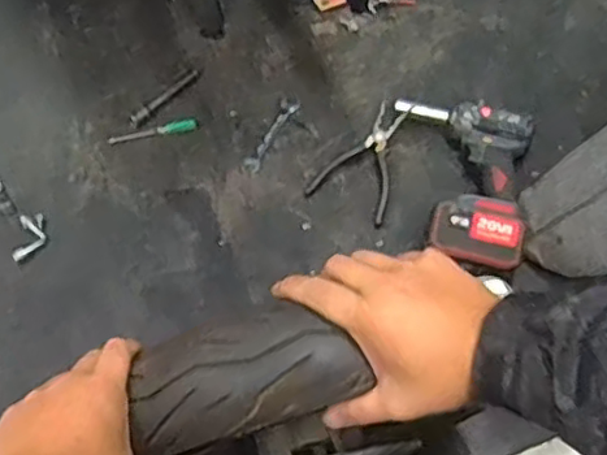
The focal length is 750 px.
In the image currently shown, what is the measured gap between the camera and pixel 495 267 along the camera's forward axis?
888mm

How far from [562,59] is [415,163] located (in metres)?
0.317

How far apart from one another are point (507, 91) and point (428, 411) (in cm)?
75.0

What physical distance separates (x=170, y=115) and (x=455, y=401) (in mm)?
730

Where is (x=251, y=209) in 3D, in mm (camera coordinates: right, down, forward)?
(-69, -24, 1009)

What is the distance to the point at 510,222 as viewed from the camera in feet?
2.981

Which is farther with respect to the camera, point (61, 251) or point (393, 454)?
point (61, 251)

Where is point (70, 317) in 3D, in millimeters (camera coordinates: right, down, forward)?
(-286, 111, 940)

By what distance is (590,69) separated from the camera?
3.764ft

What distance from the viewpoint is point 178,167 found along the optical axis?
40.87 inches

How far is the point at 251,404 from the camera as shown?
502 mm

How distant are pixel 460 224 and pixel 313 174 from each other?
0.224 meters

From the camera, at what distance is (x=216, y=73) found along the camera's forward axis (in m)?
1.128

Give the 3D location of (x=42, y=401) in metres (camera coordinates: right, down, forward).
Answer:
(-0.170, 0.113, 0.500)

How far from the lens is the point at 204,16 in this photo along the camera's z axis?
0.889 m

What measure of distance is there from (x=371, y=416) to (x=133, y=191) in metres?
0.605

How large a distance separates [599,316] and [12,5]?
42.10 inches

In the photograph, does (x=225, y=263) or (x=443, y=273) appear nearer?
(x=443, y=273)

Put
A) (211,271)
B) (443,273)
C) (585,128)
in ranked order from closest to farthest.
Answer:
1. (443,273)
2. (211,271)
3. (585,128)

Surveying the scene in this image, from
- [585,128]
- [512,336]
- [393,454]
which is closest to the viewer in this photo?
[512,336]

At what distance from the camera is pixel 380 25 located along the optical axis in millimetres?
1176

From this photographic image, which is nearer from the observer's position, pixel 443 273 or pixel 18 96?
pixel 443 273

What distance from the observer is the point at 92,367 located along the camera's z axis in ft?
1.725
